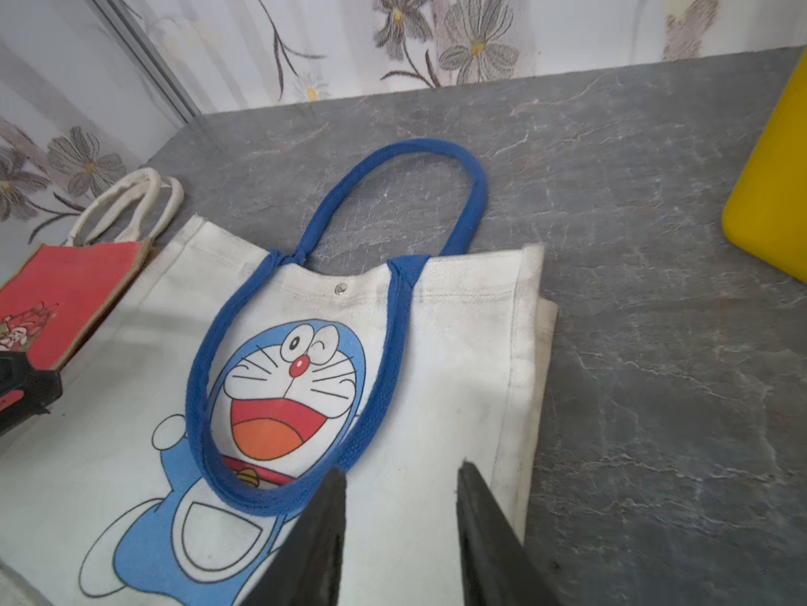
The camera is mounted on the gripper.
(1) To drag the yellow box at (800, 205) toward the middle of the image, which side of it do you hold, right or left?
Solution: Left.
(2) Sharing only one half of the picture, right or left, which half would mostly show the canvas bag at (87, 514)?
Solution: Left.
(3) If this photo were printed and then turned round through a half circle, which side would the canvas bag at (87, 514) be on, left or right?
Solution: Right.
